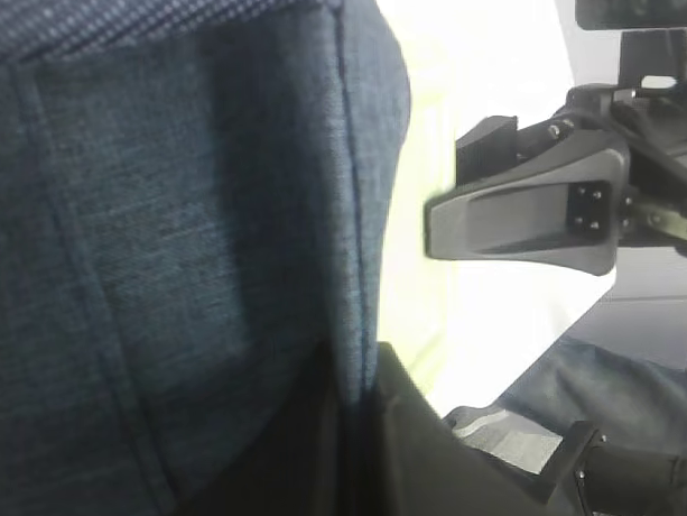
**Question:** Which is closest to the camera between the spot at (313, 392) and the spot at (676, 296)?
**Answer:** The spot at (313, 392) is in front.

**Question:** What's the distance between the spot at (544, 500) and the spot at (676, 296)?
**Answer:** Looks like 63.1 cm.

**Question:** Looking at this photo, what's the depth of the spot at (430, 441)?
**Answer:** Estimated at 8.2 cm.

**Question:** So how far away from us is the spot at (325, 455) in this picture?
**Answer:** That's 7.7 cm.

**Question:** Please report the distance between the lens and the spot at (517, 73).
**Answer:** It's roughly 59.9 cm from the lens.

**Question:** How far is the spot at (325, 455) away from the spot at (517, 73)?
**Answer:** 60.2 cm or so.

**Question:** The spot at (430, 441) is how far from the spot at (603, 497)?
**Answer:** roughly 60.4 cm

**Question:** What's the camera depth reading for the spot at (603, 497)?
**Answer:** Close to 58.3 cm.

